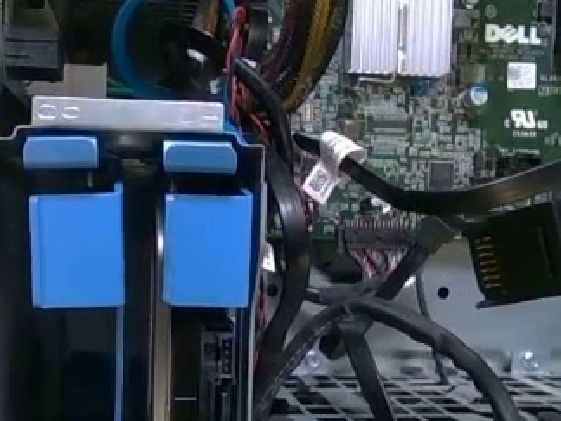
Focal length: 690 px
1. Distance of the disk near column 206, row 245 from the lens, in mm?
157 mm or so.
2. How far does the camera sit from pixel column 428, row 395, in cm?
It's 28.3 cm away.
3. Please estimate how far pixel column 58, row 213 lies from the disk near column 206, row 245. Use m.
About 0.035 m, straight-line.
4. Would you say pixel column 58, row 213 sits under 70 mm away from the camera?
no
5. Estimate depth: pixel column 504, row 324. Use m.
Looks like 0.338 m.
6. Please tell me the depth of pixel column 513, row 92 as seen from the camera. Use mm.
Roughly 326 mm.
